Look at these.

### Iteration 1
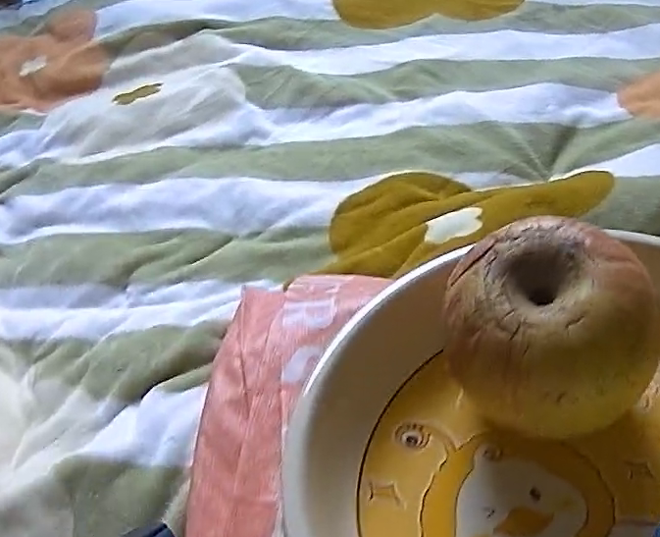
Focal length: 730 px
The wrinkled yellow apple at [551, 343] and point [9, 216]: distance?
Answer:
~71.7 centimetres
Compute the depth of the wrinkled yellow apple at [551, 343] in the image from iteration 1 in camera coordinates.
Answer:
~20.2 centimetres
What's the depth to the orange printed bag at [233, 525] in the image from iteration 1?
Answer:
~22.7 centimetres

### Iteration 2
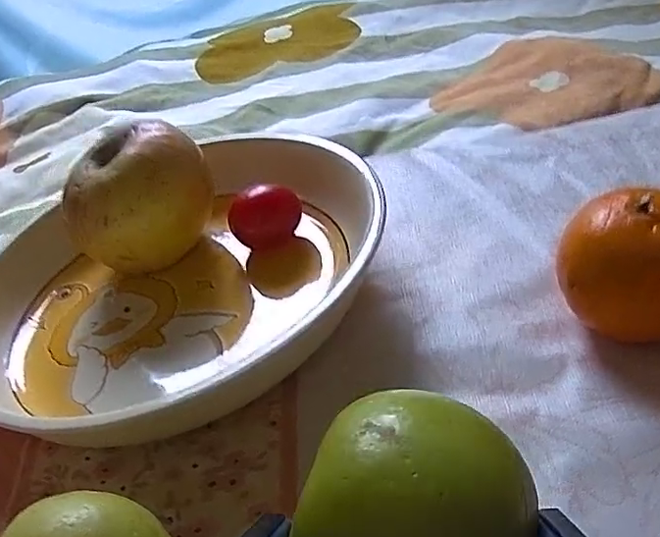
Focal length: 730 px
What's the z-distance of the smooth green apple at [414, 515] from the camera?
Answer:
~11.8 centimetres
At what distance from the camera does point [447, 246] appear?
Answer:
~31.5 centimetres
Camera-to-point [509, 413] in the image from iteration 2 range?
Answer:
~23.5 centimetres

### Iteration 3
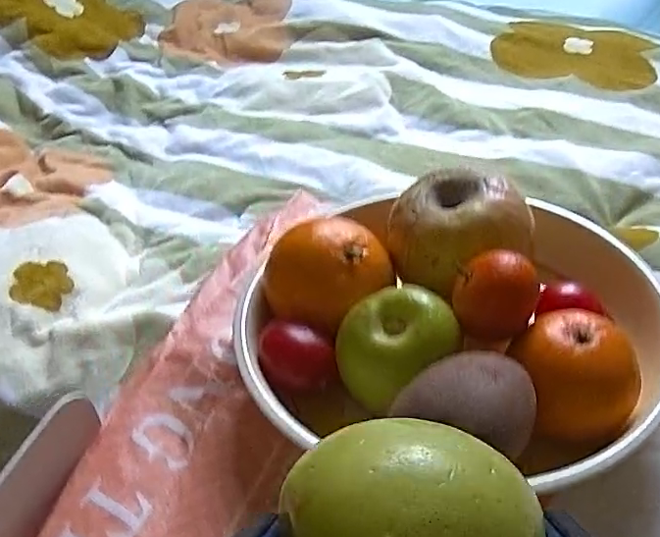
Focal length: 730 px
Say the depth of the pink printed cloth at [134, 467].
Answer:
~29.1 centimetres
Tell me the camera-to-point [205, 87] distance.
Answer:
~107.2 centimetres

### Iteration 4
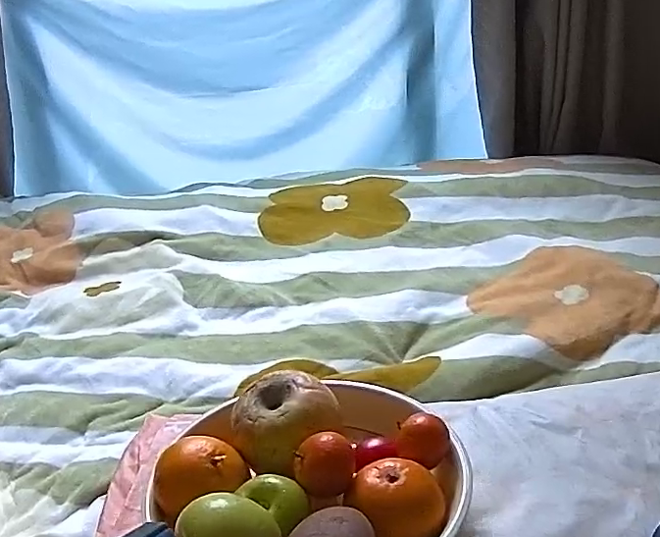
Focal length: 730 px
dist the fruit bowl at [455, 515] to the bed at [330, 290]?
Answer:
~70.6 centimetres
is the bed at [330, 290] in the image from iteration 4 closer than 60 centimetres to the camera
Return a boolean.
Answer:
false

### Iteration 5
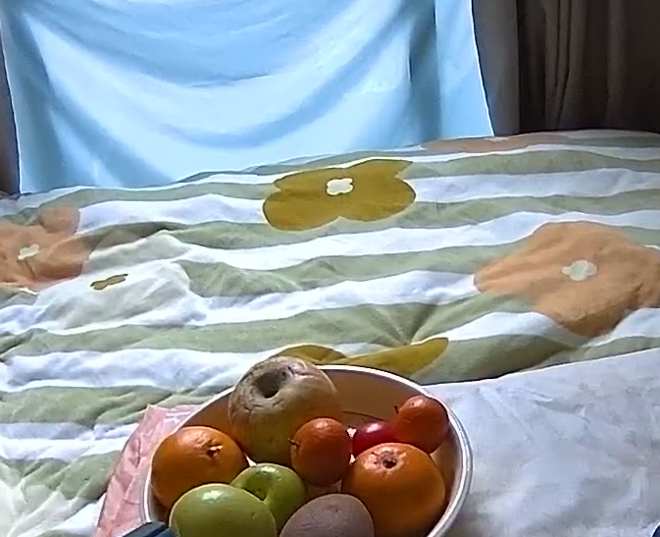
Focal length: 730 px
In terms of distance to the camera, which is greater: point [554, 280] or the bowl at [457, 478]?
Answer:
point [554, 280]
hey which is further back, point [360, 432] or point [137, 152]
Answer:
point [137, 152]
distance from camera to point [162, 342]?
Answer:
~99.3 centimetres
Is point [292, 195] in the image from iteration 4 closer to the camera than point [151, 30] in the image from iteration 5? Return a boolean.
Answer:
true
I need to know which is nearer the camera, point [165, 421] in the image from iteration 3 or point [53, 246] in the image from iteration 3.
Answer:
point [165, 421] in the image from iteration 3
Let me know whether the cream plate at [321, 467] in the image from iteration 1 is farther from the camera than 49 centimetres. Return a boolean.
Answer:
false
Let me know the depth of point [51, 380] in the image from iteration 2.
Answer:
~29.5 centimetres
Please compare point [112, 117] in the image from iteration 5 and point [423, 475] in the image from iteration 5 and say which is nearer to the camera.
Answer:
point [423, 475] in the image from iteration 5
